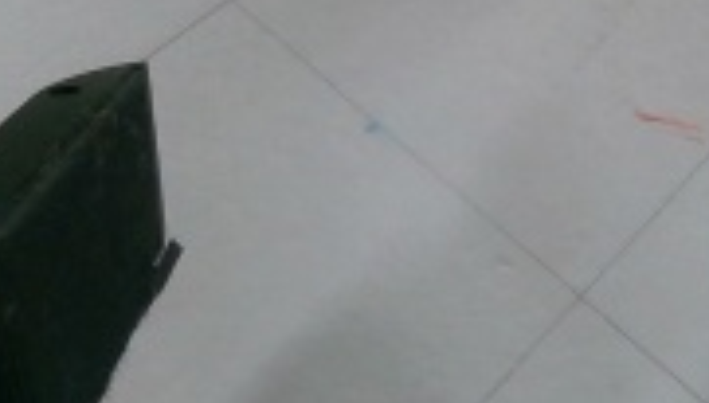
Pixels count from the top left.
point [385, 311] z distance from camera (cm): 14.5
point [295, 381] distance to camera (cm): 14.0
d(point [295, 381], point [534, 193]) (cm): 5.5
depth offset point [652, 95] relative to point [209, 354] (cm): 2.4
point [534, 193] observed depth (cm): 15.6
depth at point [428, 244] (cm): 15.1
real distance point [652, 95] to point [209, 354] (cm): 9.8
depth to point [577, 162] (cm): 15.8
